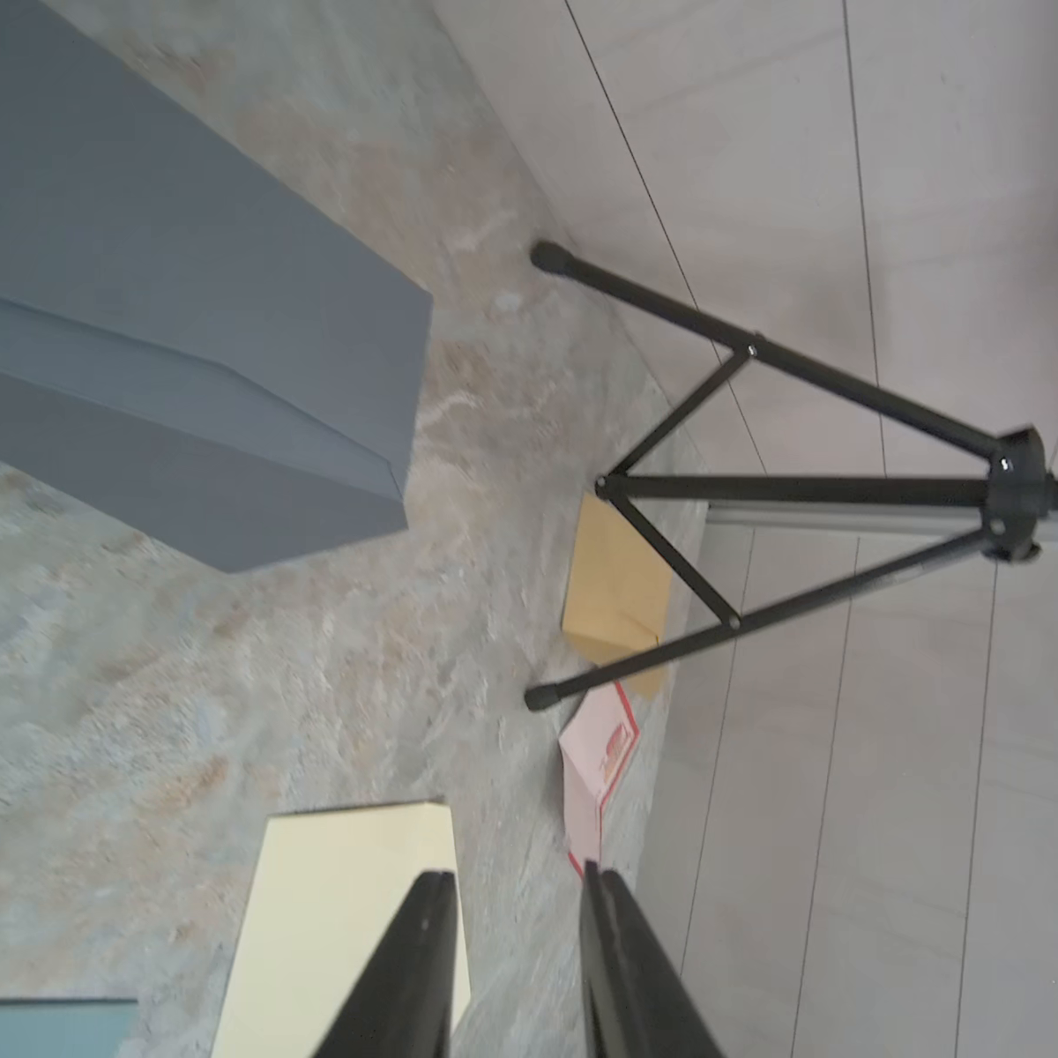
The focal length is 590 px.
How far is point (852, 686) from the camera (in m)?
0.670
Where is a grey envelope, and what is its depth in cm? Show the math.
Location: (112, 301)
Edges: (26, 471), (198, 122)
Size in the image = √((198 - 26)² + (471 - 122)²) = 389 px
True size ≈ 13.8 cm
Distance = focal length × true size / size in the image = 590 × 13.8 / 389 = 20.9 cm
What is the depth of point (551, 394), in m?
0.436
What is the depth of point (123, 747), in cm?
22.5
